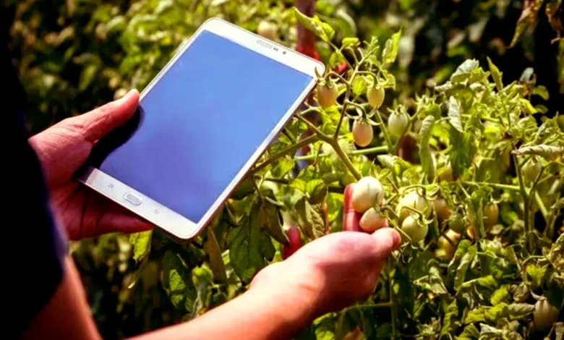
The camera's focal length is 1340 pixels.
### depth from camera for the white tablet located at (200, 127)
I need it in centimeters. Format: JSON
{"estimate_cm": 123.5}

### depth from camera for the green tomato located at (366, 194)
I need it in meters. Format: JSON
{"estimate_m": 1.176}

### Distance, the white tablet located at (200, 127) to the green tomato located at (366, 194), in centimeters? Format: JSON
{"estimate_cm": 17.2}

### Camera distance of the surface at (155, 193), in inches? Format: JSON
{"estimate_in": 47.5}

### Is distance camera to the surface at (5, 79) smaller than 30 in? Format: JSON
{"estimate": false}

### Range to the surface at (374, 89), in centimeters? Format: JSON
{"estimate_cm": 119.2}

